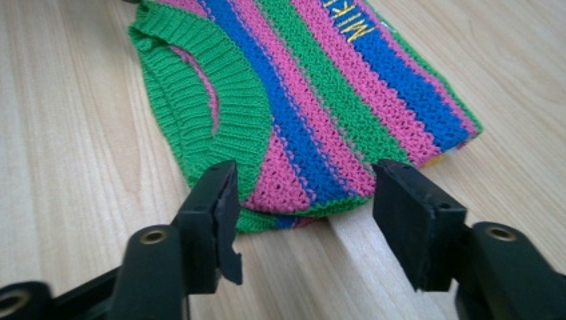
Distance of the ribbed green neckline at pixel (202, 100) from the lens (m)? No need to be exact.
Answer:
approx. 0.13 m
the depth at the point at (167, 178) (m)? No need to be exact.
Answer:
approx. 0.13 m
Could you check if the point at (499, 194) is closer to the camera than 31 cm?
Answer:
yes
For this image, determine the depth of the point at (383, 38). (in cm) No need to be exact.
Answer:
approx. 16 cm
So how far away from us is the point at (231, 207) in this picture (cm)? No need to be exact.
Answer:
approx. 8 cm
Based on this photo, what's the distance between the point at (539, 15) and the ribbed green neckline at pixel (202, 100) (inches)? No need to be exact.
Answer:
approx. 10 in
